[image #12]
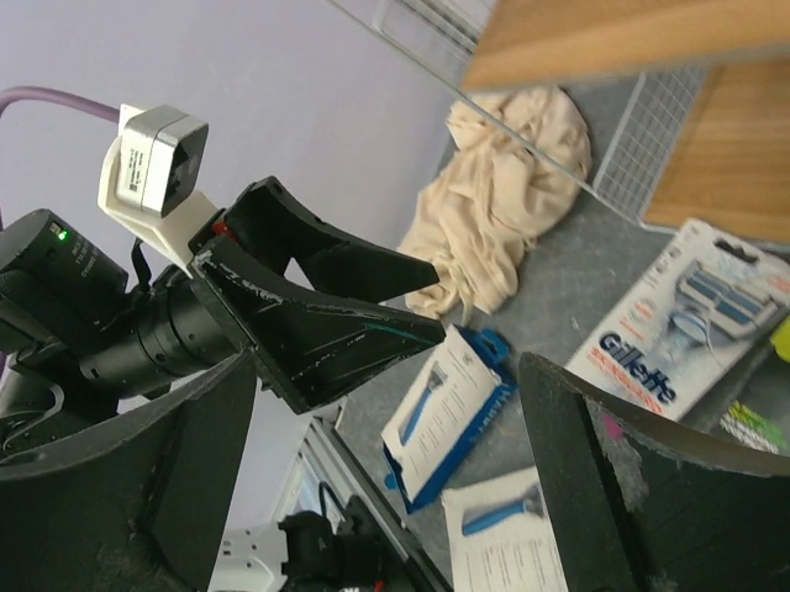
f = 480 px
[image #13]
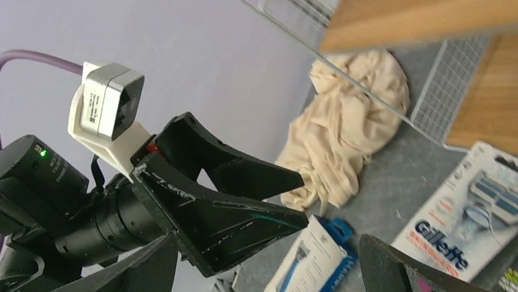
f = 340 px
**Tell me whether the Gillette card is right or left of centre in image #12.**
right

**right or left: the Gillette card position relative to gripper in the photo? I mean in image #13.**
right

